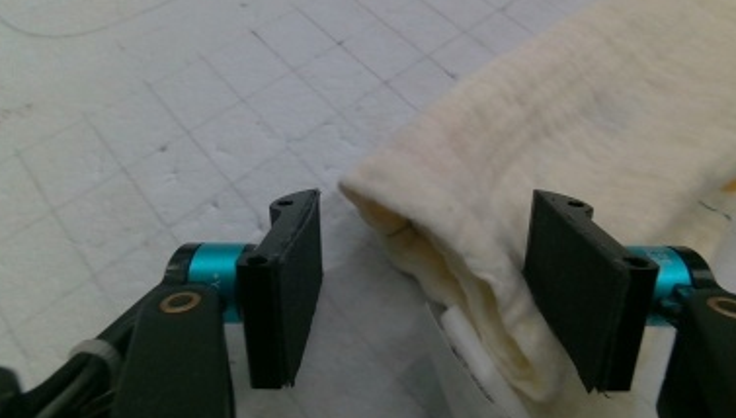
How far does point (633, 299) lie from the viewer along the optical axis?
0.063 m

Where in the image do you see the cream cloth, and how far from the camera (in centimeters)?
(598, 155), 10.4 centimeters

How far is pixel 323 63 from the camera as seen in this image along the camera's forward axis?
143 mm

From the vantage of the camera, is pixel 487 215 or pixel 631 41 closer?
pixel 487 215

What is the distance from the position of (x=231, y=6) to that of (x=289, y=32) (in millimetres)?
26

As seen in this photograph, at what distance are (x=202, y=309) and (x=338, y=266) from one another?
4.9 cm

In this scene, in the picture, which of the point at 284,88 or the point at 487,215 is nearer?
the point at 487,215

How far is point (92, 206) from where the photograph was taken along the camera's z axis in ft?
0.384

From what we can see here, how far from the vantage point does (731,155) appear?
0.113m

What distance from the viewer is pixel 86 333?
4.01 inches

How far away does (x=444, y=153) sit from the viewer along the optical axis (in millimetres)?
98

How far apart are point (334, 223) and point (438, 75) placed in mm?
64

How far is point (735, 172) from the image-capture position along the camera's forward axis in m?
0.114

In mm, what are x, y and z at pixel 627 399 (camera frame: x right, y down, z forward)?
(53, 39, 84)

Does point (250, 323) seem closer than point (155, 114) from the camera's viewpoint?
Yes

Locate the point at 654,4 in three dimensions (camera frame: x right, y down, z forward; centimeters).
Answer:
(9.7, -6.9, 13.8)

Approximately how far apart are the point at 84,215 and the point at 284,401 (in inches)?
2.87

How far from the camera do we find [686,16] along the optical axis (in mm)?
136
